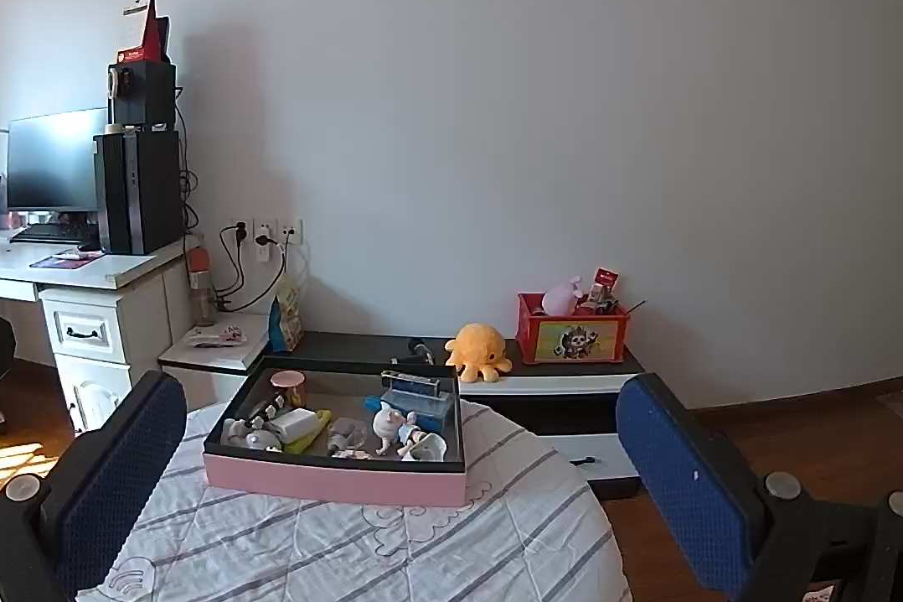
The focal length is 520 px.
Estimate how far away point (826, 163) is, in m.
1.55
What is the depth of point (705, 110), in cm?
157.6
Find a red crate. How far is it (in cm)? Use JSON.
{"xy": [581, 336], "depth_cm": 150.9}
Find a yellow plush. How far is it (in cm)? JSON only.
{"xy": [479, 347], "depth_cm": 145.0}
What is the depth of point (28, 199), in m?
1.63
